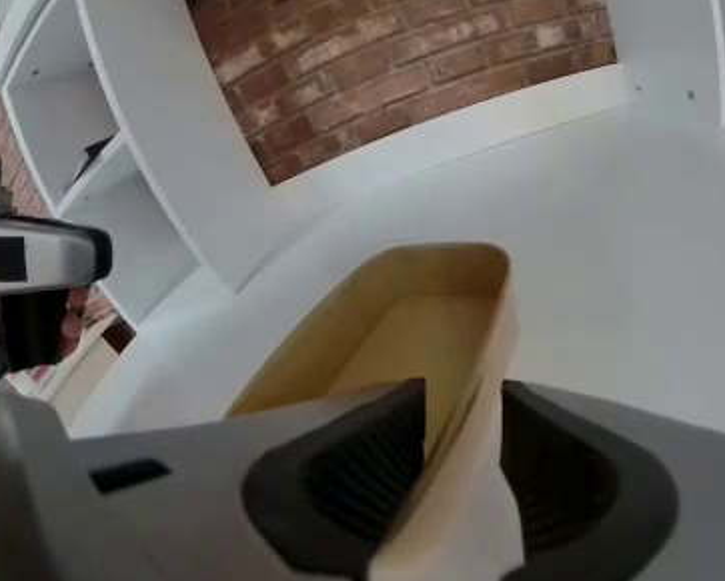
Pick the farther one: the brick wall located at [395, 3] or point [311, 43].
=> Point [311, 43].
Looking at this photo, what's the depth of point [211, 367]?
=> 32.7 cm.
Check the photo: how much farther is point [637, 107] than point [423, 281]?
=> 9.8 cm.
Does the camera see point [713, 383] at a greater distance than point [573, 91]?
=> No.
